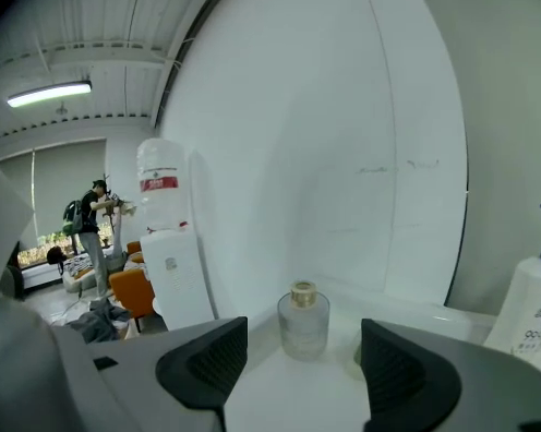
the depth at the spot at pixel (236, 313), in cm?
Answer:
approximately 69.3 centimeters
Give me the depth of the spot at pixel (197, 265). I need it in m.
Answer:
approximately 0.894 meters
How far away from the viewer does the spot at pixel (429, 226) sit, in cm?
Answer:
approximately 15.5 centimeters
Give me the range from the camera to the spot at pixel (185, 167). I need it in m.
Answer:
approximately 0.933 meters
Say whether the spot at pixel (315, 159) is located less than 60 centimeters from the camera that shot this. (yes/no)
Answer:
yes
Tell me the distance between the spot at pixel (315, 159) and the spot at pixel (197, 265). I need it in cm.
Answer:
approximately 86.6 centimeters
